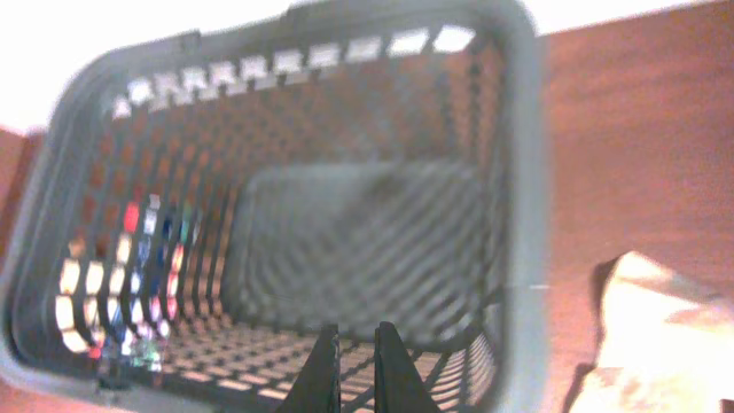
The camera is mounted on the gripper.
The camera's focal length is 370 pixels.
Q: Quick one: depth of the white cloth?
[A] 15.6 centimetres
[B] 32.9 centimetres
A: B
